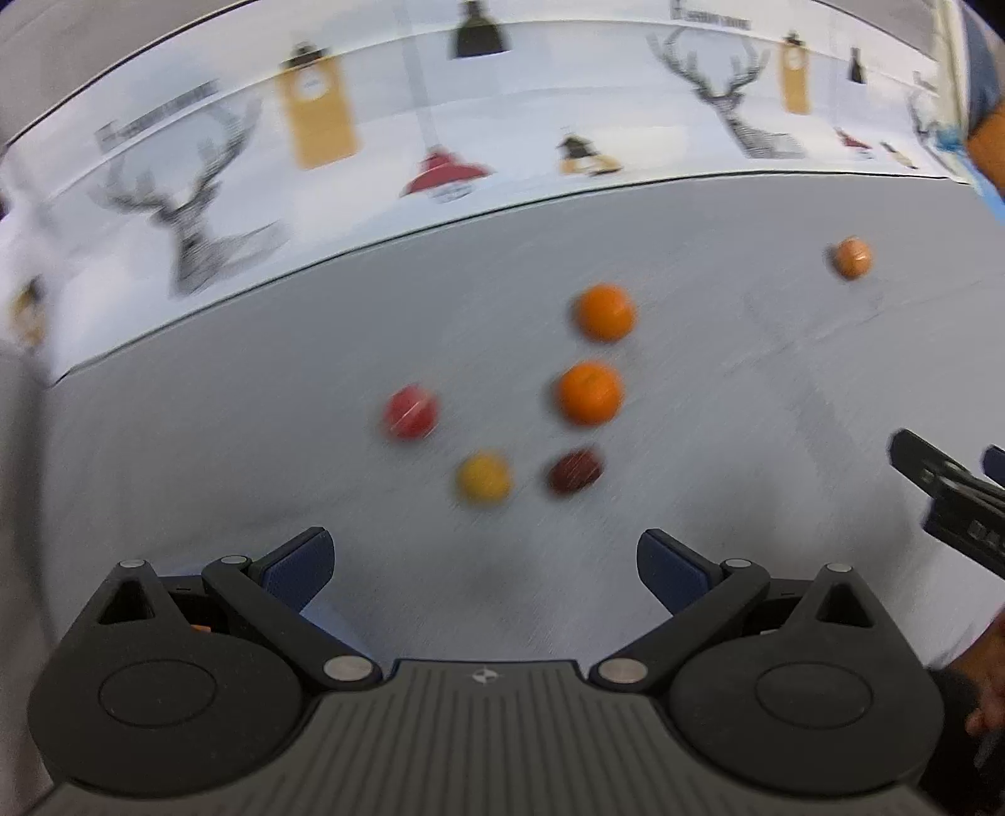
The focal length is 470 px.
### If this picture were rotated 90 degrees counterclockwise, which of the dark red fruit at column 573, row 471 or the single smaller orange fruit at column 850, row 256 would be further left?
the single smaller orange fruit

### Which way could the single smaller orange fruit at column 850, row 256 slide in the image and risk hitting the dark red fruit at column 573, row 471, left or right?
left

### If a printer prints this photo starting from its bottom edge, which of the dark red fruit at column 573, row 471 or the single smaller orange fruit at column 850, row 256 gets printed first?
the dark red fruit

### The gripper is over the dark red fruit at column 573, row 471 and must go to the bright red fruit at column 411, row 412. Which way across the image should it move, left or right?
left

